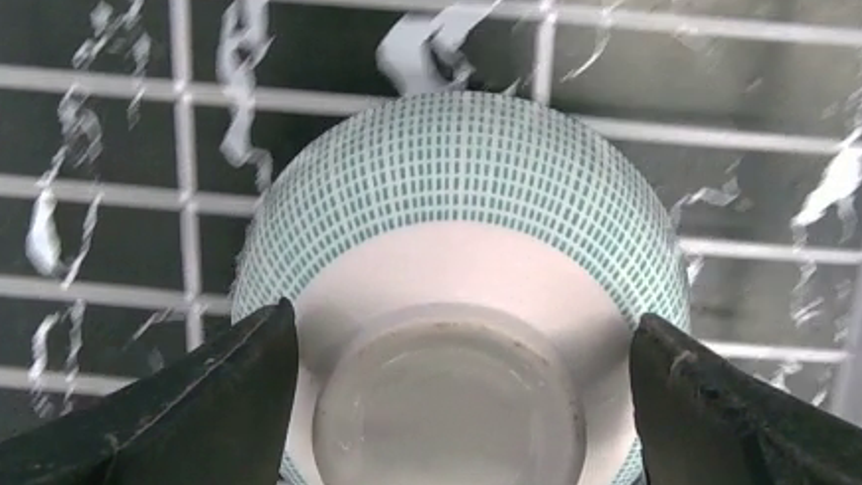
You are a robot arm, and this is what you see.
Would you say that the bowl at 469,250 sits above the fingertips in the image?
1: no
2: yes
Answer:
2: yes
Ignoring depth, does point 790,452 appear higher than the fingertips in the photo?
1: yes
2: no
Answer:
2: no
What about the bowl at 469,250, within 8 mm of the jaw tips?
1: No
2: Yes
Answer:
1: No
